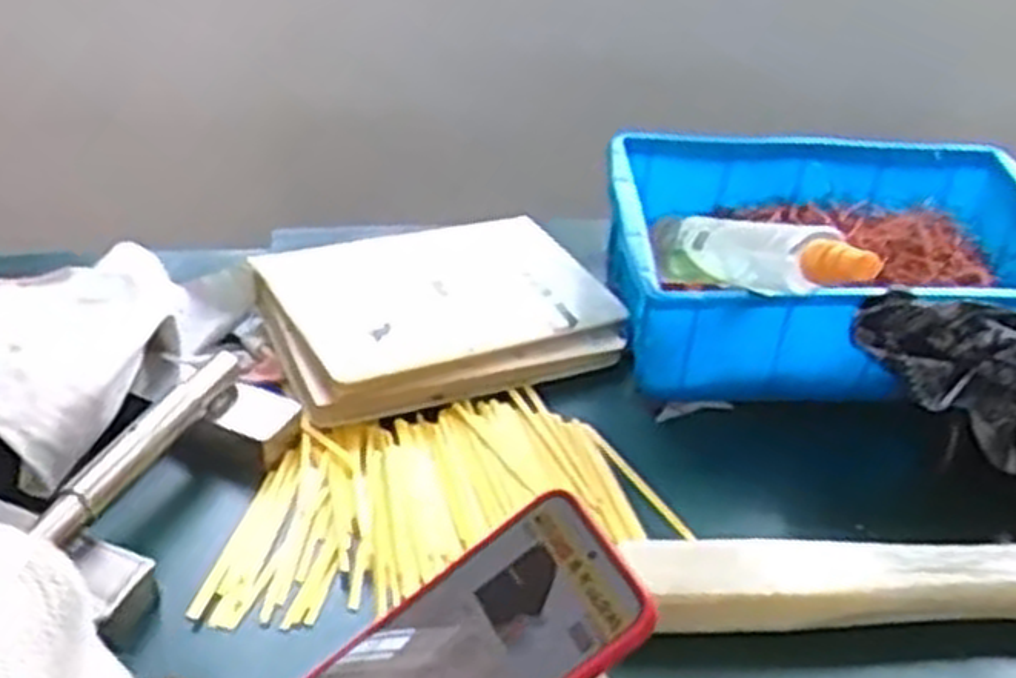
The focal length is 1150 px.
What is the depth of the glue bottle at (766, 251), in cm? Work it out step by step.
Opposite edges: (652, 247), (883, 266)
Real size ≈ 13.4 cm
Size in pixels = √((883 − 652)² + (266 − 247)²) = 232 px
Distance = focal length × real size ÷ size in pixels = 1150 × 13.4 ÷ 232 = 66.4 cm
